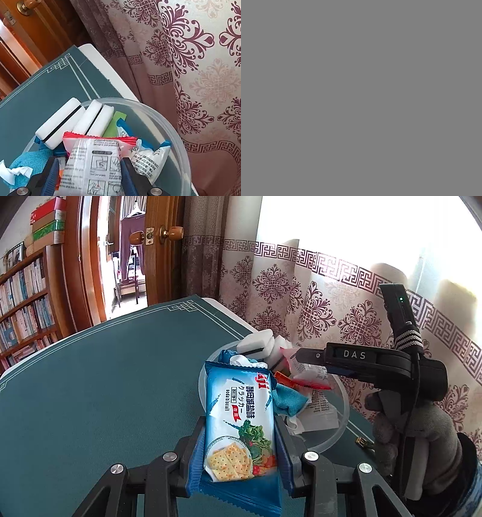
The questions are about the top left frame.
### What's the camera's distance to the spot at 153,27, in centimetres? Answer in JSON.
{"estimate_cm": 43.7}

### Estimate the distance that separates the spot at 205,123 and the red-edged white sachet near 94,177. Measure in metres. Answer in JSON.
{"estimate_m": 0.259}

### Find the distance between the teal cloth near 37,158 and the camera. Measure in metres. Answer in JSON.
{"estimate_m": 0.142}

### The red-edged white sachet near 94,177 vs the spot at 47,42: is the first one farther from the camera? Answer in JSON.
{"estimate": false}

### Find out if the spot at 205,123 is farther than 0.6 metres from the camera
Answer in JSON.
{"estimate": false}

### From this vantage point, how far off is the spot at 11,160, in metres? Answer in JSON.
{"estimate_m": 0.237}

